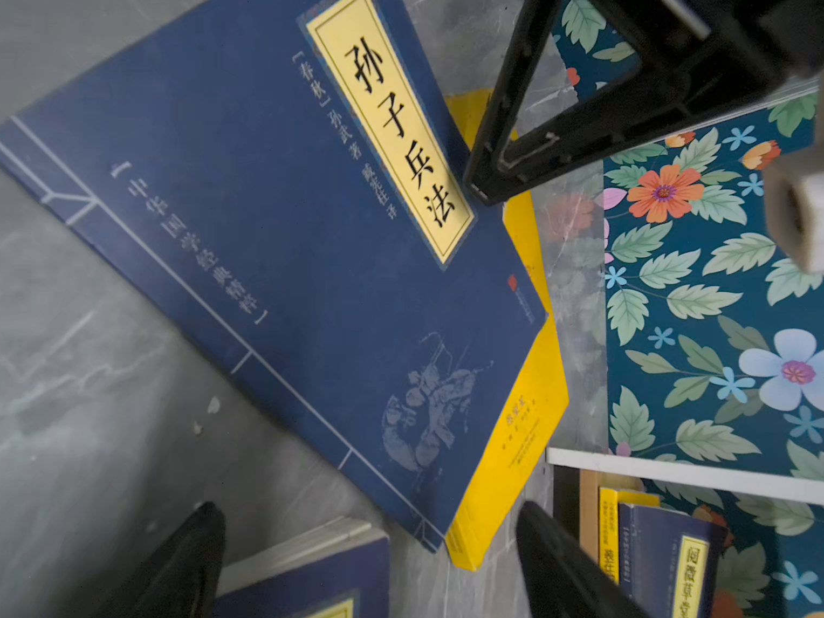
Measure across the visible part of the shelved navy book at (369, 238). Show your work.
Actual span ≈ 18.4 cm
Edge pixels: (149, 35), (517, 375)
Span in pixels = √((517 - 149)² + (375 - 35)²) = 501 px
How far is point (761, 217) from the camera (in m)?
0.461
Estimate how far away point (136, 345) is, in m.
0.095
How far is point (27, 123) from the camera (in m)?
0.076
